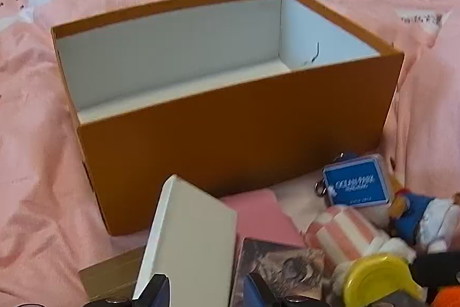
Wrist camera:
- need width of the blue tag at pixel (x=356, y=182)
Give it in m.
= 0.038
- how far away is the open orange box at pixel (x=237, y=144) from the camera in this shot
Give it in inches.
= 12.2
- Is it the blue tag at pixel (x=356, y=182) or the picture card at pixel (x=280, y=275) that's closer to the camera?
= picture card
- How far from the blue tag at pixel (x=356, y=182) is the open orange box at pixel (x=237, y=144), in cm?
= 10.0
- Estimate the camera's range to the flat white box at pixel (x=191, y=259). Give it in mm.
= 239
